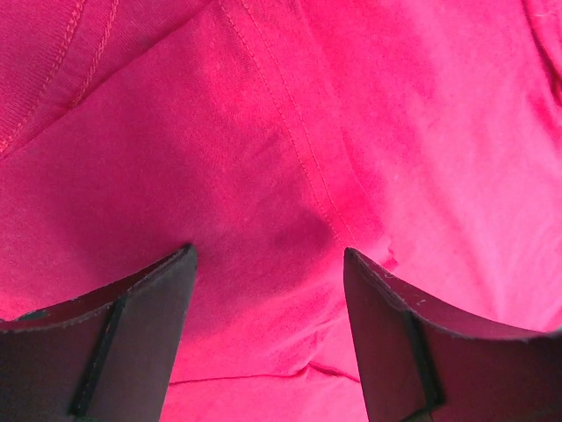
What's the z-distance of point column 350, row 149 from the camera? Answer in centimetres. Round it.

Depth: 16cm.

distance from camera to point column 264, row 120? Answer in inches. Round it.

Roughly 5in from the viewpoint.

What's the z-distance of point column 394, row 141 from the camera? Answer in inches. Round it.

Point column 394, row 141 sits about 7in away.

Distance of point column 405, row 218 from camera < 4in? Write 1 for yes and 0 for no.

0

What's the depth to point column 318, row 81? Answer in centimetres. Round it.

I'd estimate 14cm.

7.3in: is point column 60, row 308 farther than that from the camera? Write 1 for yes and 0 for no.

0

